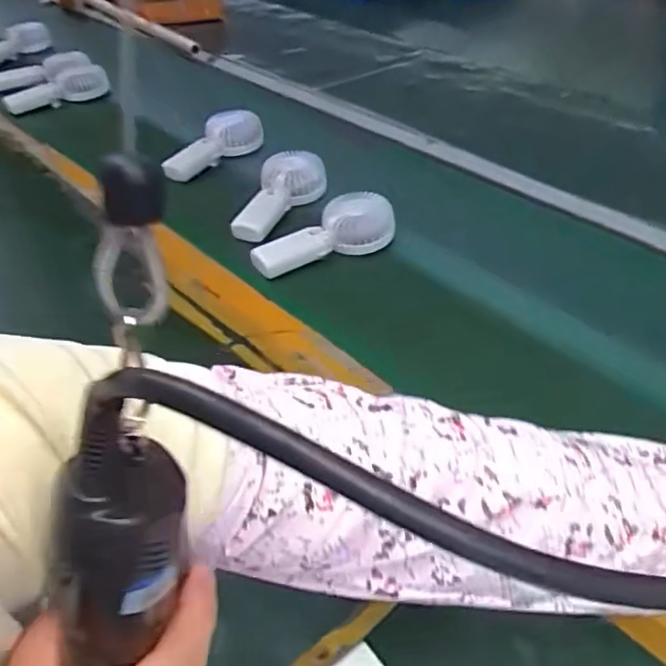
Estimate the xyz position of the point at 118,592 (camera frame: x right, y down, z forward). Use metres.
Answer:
(-0.065, 0.078, 0.187)

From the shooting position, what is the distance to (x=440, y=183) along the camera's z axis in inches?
34.81

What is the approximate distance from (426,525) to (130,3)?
5.008 feet

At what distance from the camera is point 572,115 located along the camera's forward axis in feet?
3.854

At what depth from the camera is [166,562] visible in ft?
0.634

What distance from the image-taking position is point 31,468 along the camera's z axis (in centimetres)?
20.3

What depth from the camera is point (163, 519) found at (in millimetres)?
185

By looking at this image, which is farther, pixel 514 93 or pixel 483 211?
pixel 514 93

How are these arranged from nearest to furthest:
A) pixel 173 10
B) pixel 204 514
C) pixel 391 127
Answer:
pixel 204 514 < pixel 391 127 < pixel 173 10

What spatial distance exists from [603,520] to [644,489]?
0.114 ft

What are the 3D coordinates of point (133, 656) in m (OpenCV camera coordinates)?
(-0.068, 0.111, 0.211)

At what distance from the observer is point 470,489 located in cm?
30.1

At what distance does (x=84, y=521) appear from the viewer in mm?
172

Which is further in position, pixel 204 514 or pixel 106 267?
pixel 204 514

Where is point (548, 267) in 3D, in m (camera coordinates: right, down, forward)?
(0.304, -0.093, 0.856)

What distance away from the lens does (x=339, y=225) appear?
0.728 m

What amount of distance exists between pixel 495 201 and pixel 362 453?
62.9 cm

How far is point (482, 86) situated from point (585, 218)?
0.516 meters

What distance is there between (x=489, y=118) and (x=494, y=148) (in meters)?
0.089

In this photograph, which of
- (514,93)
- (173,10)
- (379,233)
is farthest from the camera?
(173,10)

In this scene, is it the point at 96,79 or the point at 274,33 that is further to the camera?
the point at 274,33

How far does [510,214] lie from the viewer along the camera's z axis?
2.623ft

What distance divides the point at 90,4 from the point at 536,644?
1612mm
